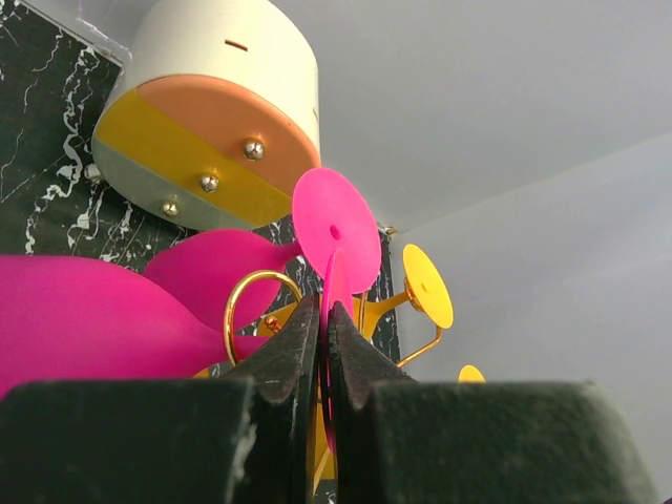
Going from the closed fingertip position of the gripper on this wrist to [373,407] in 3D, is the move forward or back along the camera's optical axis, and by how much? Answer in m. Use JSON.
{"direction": "back", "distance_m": 0.116}

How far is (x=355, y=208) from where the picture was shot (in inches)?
9.99

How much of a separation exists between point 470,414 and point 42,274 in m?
0.165

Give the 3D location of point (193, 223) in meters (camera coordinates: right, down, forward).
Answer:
(-0.174, -0.041, 0.531)

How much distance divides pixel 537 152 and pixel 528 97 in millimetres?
155

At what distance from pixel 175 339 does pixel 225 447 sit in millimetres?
142

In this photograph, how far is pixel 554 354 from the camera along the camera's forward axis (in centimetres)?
74.4

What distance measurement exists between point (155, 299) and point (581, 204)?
865 millimetres

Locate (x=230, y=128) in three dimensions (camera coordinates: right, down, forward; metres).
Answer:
(-0.094, -0.121, 0.394)

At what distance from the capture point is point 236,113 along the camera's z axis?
0.380 m

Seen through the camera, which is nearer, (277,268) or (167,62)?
(277,268)

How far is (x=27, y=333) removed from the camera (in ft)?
0.451

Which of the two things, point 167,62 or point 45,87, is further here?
point 45,87

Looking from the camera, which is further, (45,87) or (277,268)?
(45,87)

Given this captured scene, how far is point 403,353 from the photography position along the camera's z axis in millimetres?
947

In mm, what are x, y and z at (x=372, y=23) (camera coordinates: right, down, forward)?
(62, -327, 578)

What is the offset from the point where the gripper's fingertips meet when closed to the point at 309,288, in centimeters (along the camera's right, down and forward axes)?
(-3.3, 4.1, 58.9)

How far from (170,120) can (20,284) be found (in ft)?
0.916

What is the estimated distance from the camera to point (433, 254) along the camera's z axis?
1002 mm

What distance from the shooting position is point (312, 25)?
0.577m

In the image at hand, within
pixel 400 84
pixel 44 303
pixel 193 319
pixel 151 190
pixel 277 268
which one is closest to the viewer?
pixel 44 303

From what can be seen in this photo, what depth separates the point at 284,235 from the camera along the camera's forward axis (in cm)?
73.2

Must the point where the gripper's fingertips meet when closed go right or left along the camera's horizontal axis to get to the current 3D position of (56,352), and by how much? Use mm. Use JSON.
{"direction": "left", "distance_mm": 92}

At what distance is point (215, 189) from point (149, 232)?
12.5 cm

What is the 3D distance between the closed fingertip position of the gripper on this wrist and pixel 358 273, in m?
0.088

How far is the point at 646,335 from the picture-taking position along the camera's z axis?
662 mm

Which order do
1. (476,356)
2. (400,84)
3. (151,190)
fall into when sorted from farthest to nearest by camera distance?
(476,356) > (400,84) > (151,190)
